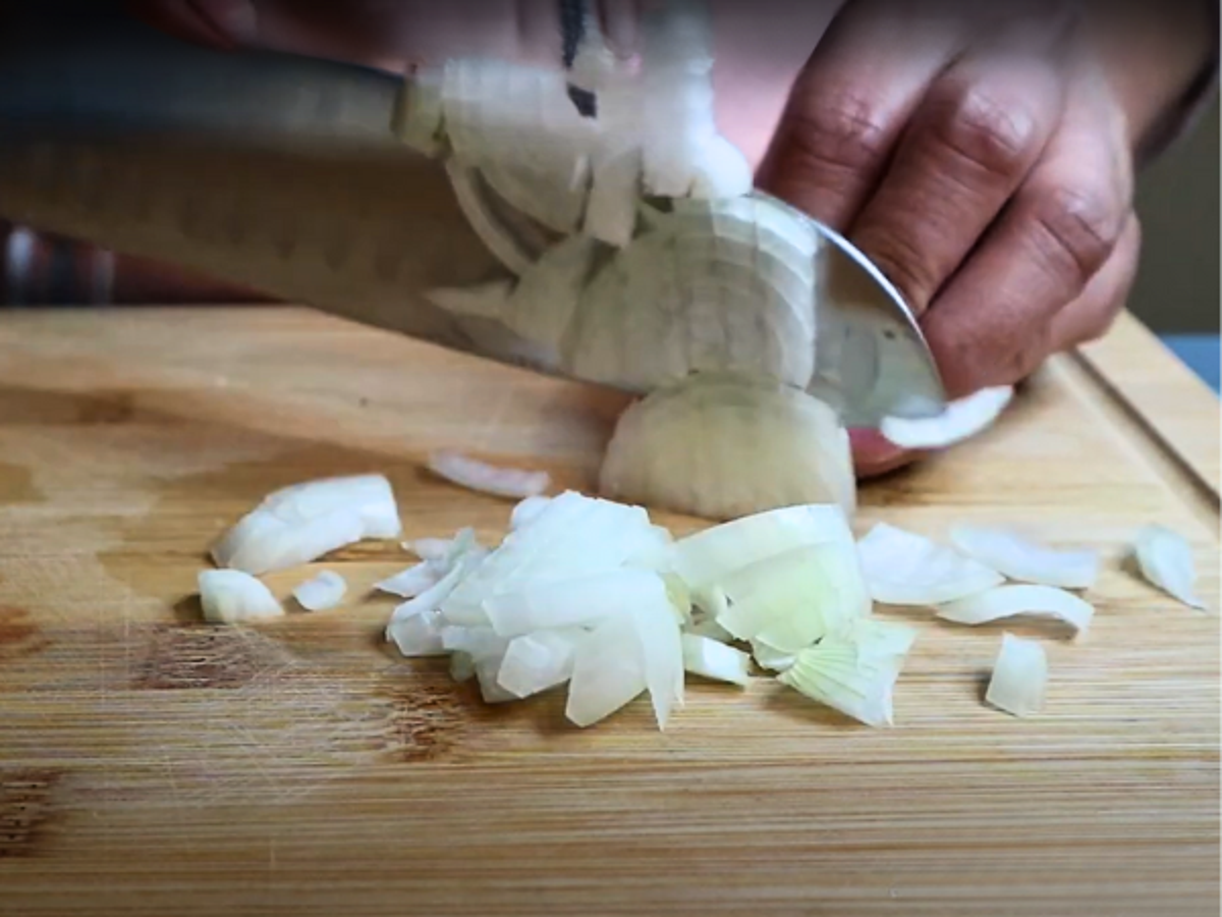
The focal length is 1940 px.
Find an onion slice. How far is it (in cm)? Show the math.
Pixel: (310, 524)
Endpoints: (212, 555), (394, 496)
Size in the image = √((394 − 212)² + (555 − 496)²) = 191 px
True size ≈ 4.2 cm
Depth = focal length × true size / size in the image = 1940 × 4.2 / 191 = 42.7 cm
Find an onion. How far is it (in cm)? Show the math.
Pixel: (730, 449)
Endpoints: (607, 447), (850, 453)
Size in the image = √((850 − 607)² + (453 − 447)²) = 243 px
True size ≈ 5.5 cm
Depth = focal length × true size / size in the image = 1940 × 5.5 / 243 = 43.9 cm
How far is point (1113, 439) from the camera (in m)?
0.49
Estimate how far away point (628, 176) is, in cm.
43.0
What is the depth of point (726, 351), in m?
0.44
